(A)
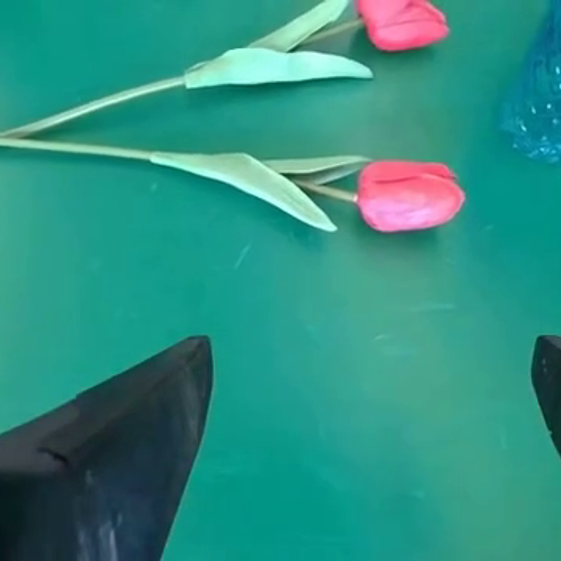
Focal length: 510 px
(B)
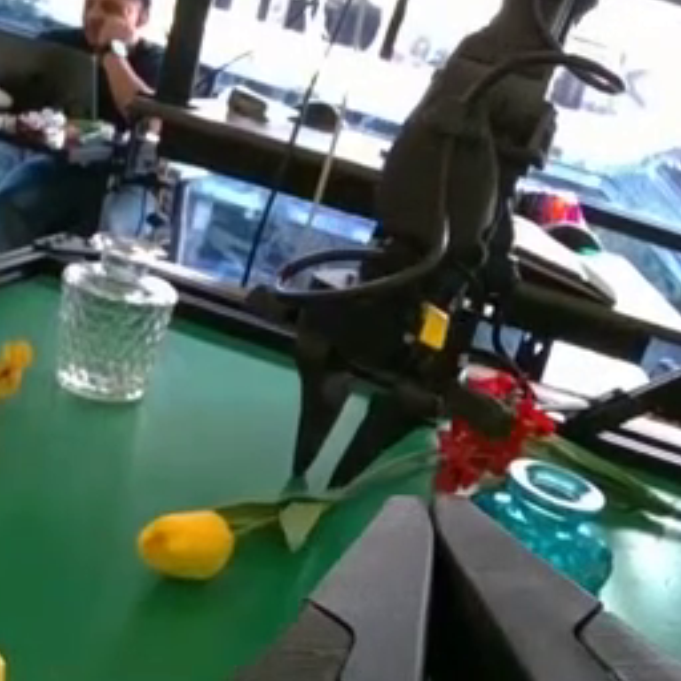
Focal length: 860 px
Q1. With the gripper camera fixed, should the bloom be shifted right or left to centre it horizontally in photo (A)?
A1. Left

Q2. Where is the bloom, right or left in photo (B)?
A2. Left

